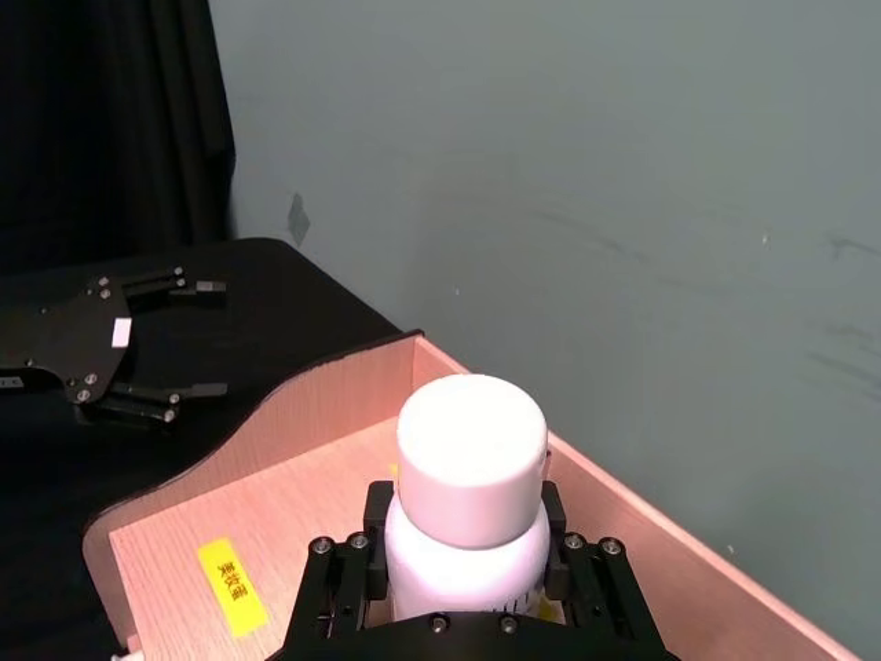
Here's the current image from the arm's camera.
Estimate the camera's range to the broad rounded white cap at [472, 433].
~123 mm.

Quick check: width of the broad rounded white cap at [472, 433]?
~32 mm.

